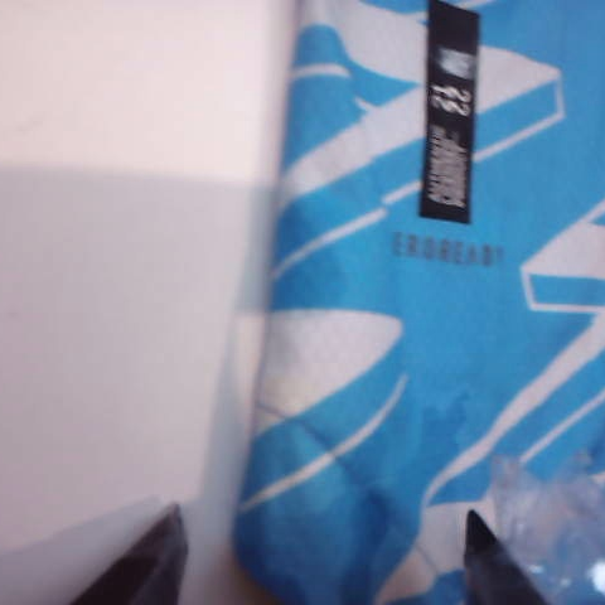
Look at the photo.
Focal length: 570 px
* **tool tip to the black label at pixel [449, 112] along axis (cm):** 7.6
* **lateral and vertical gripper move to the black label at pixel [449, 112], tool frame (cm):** 2.6 to the right, 5.3 up
